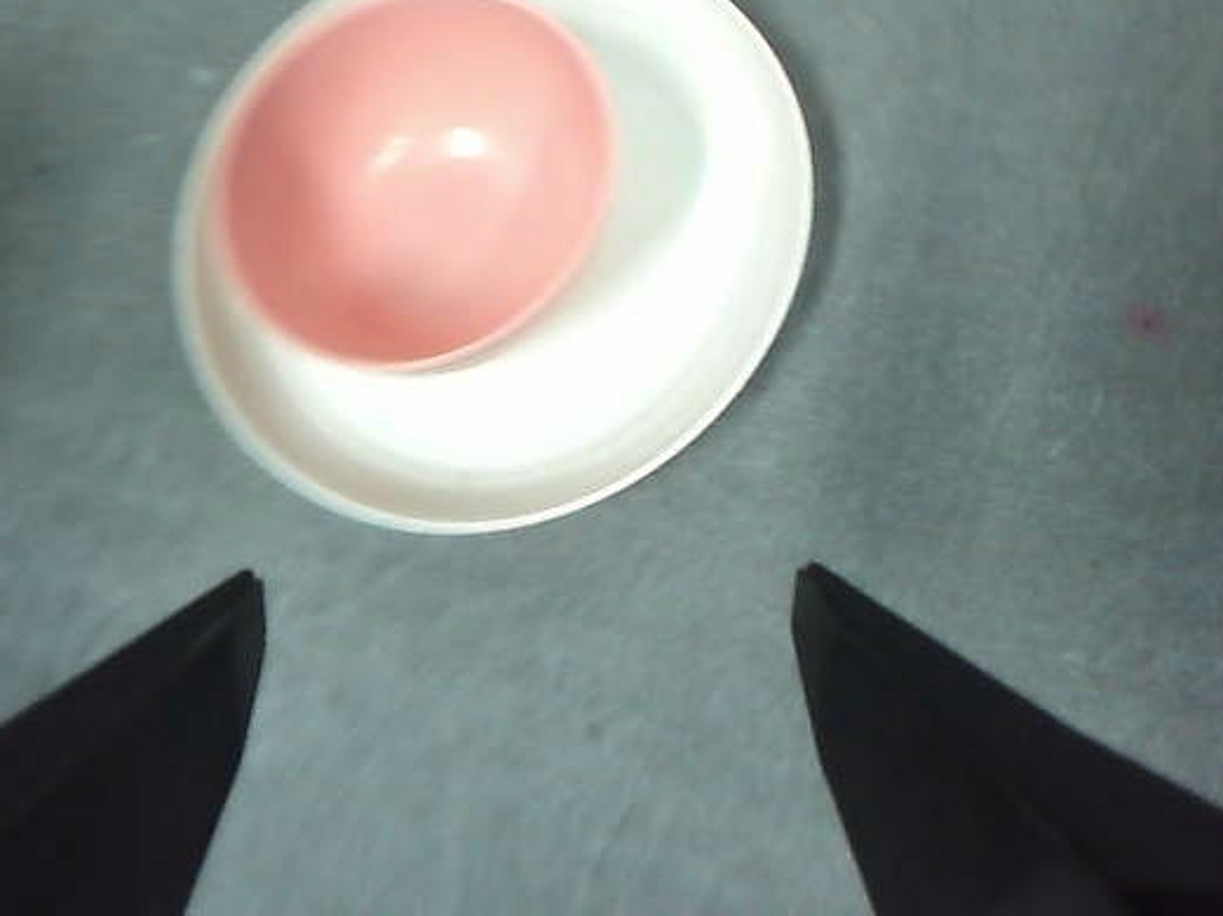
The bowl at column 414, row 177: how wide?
12.5 cm
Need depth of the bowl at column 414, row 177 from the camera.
37.4 cm
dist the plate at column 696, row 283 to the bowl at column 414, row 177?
10.8 cm
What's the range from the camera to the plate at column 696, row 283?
33.8 cm
